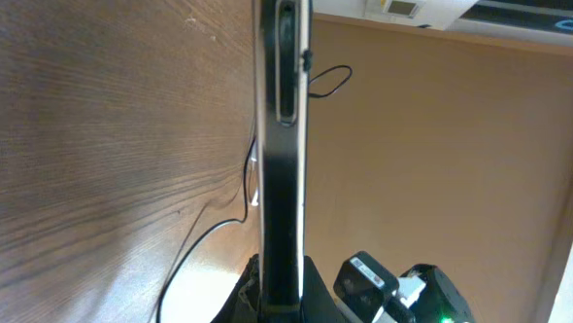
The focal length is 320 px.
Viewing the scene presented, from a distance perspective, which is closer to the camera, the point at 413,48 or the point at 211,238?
the point at 211,238

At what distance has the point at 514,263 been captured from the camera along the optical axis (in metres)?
0.864

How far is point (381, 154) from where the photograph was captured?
0.891m

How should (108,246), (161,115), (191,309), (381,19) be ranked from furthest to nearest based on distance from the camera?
1. (381,19)
2. (191,309)
3. (161,115)
4. (108,246)

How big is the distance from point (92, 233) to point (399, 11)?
78.4cm

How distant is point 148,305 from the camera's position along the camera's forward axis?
0.959ft

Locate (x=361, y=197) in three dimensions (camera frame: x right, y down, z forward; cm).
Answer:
(21.6, 10.5, 90.8)

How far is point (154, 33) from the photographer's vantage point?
217 mm

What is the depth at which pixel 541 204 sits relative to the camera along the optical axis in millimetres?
842

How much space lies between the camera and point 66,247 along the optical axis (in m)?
0.180

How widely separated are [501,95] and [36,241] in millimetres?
1004

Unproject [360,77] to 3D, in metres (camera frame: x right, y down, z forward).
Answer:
(0.210, -0.238, 0.889)

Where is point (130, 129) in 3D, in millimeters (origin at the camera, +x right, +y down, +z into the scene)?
(-106, -21, 213)

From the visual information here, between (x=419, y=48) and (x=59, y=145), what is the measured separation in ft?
2.975

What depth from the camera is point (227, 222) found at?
1.613 feet

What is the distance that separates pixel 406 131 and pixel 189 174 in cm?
71.3

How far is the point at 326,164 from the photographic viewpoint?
3.007 feet

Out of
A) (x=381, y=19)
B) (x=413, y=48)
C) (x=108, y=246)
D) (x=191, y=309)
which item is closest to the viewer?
(x=108, y=246)

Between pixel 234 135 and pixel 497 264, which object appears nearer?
pixel 234 135

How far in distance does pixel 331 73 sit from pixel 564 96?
2.011 ft

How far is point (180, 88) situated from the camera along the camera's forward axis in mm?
266

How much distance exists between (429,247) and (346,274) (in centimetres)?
73.8

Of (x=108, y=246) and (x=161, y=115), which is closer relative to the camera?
(x=108, y=246)
